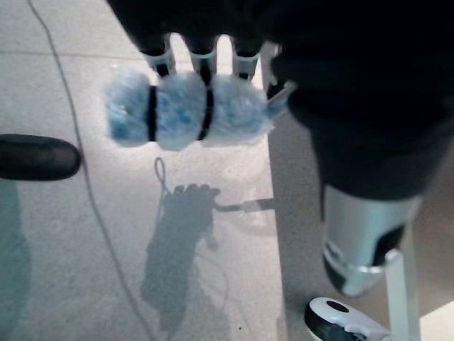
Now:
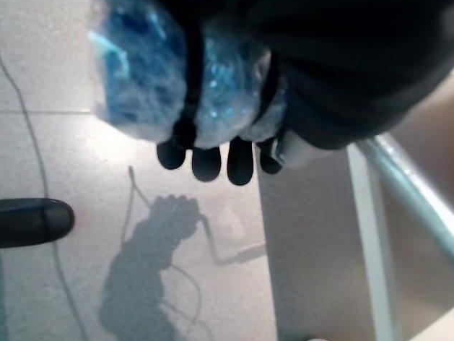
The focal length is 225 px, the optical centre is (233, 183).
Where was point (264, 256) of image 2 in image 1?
[271, 210]
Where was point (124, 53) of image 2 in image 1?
moved
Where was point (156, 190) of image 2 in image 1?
hidden
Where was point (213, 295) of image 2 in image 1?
[218, 243]
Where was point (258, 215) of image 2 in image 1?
[266, 169]
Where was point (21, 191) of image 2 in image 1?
[30, 127]
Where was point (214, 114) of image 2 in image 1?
moved
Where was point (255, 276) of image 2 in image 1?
[262, 230]
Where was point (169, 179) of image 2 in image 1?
hidden
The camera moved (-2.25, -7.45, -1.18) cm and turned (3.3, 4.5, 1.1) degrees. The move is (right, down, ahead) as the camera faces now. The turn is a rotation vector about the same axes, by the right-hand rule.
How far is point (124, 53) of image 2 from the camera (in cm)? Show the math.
Same point in image 1: it moved, so can't triangulate
Estimated depth ≈ 5.7 cm
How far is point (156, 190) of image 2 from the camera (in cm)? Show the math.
Same point in image 1: hidden, so can't triangulate
Estimated depth ≈ 42.0 cm
